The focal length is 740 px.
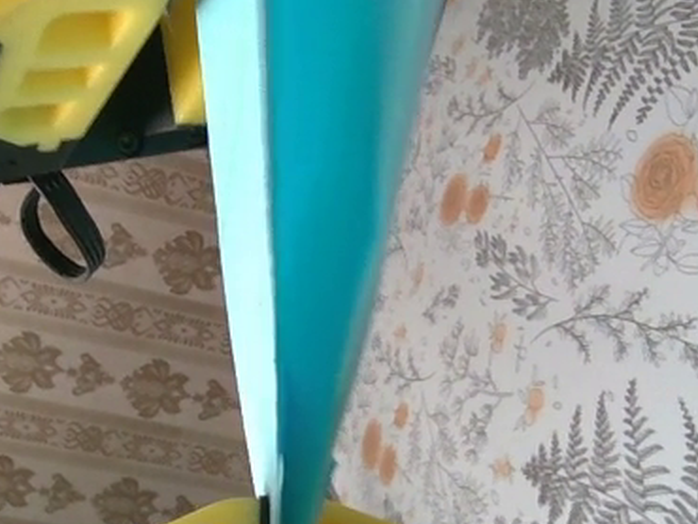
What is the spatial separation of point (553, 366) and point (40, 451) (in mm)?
577

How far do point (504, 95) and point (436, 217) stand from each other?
108mm

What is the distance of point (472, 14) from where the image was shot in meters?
0.598

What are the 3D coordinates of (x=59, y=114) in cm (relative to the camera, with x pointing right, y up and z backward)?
(-4.4, 2.3, -10.8)

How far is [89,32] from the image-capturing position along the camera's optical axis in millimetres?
91

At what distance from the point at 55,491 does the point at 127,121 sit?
28.74 inches

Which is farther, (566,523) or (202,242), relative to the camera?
(202,242)

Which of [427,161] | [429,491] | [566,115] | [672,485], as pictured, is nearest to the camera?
[672,485]

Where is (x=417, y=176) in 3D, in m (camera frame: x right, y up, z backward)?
(0.057, 0.073, -0.635)

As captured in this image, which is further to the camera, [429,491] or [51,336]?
[51,336]

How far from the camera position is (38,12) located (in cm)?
8.0

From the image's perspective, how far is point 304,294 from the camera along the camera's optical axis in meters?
0.063

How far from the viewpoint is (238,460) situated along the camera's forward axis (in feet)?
2.647

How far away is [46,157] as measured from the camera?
11.9 cm

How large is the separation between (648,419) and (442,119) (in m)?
0.341

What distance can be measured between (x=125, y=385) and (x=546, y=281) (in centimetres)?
49.3

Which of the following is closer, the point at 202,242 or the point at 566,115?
the point at 566,115

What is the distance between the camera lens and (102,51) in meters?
0.094

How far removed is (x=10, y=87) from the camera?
92 millimetres

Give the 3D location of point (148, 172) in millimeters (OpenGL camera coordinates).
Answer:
(-195, 87, -699)

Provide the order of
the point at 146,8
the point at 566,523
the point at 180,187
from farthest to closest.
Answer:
the point at 180,187 → the point at 566,523 → the point at 146,8

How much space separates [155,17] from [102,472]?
30.24 inches

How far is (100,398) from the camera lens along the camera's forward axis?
29.52 inches
